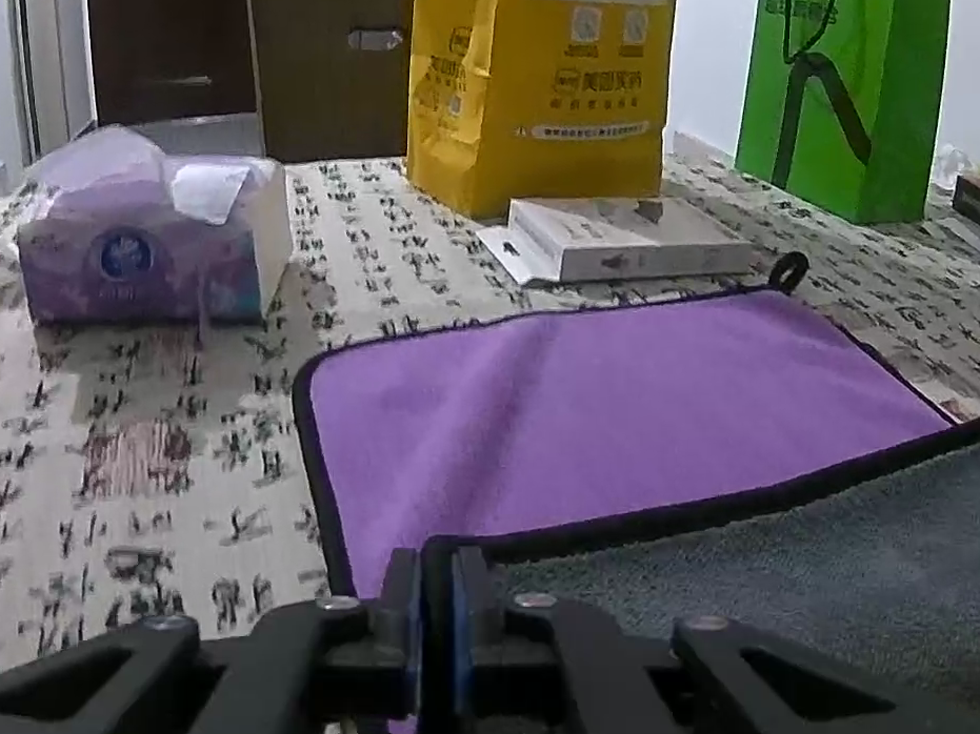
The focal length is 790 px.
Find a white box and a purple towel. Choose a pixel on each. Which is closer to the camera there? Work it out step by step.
White box: at (620, 235), depth ≈ 45.1 cm
Purple towel: at (577, 409), depth ≈ 31.8 cm
Compare the depths: 31.8 < 45.1
Answer: purple towel
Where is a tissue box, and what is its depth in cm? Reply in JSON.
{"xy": [153, 252], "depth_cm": 37.0}
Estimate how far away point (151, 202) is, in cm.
36.1
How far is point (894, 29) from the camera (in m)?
0.505
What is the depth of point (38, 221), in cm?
36.6
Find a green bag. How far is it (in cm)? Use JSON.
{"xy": [842, 61], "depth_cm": 55.9}
